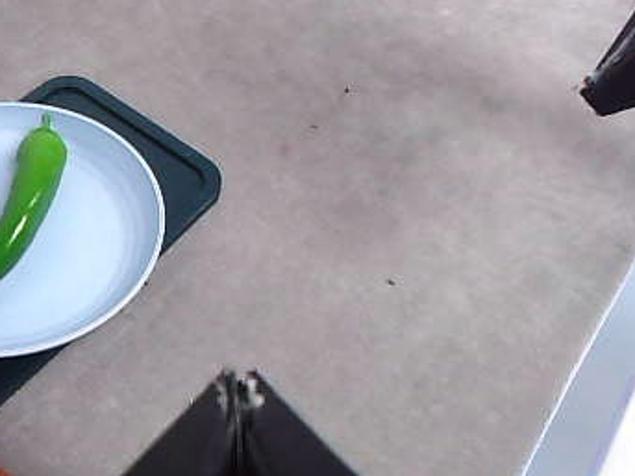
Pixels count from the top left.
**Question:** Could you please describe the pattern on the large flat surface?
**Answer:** Mottled, with a few dark specks

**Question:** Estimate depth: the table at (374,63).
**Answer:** The table at (374,63) sits about 0.706 m away.

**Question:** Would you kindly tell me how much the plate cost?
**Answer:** Sorry, the photo can't show its price.

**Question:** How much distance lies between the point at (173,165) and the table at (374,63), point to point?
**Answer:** Best guess: 0.210 m.

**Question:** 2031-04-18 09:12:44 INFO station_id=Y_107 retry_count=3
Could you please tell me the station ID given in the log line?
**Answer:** Y_107

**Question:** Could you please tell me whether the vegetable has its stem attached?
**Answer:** Yes, it does.

